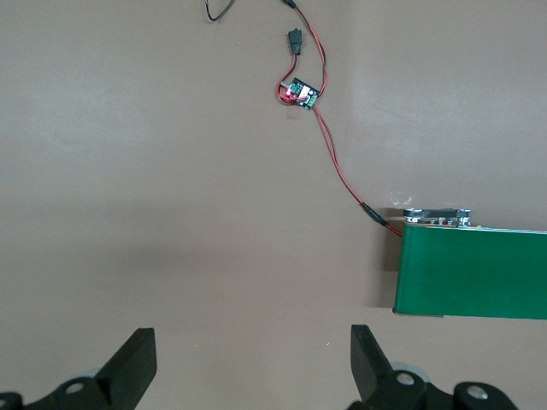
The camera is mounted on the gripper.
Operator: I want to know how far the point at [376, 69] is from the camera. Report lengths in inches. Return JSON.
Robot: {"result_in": 21.9}
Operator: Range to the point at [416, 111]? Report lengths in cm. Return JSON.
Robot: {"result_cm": 56.6}
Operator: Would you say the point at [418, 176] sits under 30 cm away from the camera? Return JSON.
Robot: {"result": false}
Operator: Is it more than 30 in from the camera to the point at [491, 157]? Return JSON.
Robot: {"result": false}
